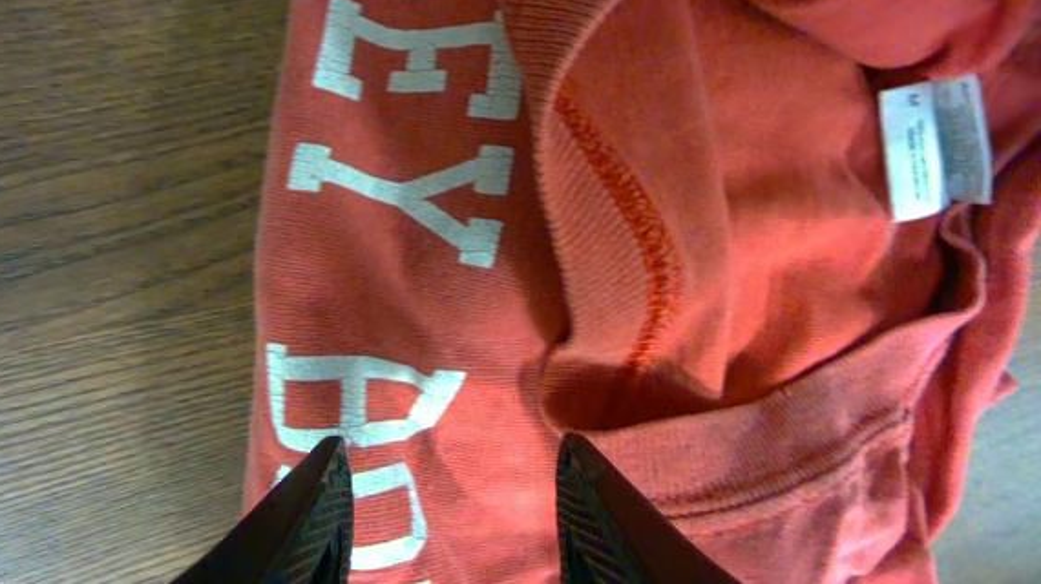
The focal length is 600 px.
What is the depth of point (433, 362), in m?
0.11
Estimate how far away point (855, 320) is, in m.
0.14
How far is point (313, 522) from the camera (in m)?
0.07
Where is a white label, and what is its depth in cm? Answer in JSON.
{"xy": [934, 145], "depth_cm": 14.8}
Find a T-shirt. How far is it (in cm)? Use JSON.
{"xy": [419, 256], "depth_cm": 10.9}
